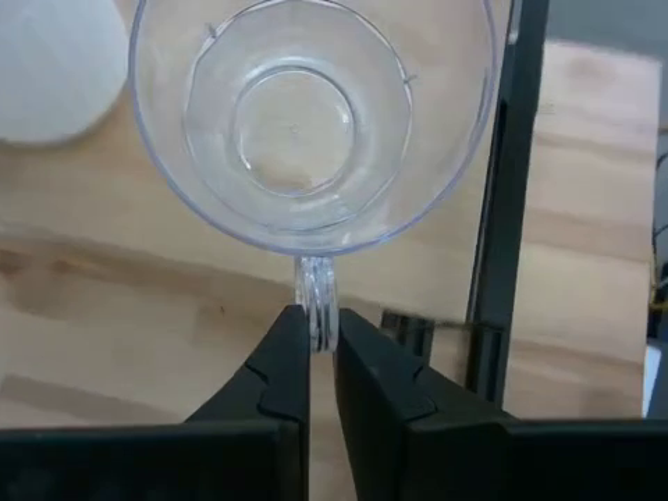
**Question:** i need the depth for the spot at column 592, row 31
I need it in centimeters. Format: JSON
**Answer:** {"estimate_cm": 135.1}

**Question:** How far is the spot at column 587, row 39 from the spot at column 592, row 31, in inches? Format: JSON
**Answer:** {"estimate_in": 1.3}

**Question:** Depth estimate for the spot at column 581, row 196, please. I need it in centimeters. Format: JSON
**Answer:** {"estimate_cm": 39.0}

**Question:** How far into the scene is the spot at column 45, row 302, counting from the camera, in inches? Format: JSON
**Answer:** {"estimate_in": 12.7}

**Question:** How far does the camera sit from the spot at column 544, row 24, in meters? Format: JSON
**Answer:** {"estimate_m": 0.206}

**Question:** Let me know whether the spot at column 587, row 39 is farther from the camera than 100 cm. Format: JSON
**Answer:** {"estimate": true}

